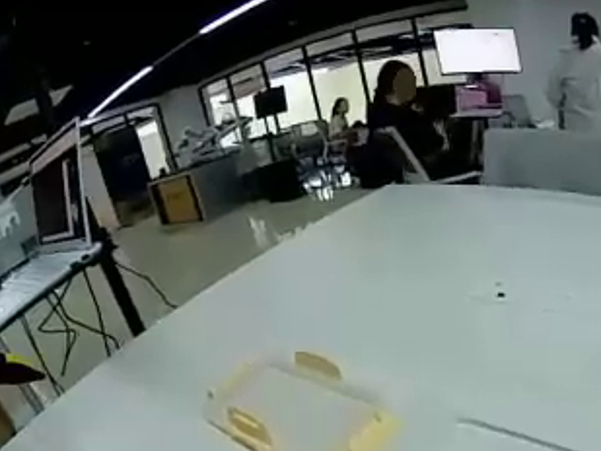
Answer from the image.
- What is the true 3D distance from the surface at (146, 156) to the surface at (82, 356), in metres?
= 4.03
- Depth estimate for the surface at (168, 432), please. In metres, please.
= 0.37
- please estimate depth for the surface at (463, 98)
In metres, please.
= 2.81
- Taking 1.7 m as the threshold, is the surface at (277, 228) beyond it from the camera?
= yes
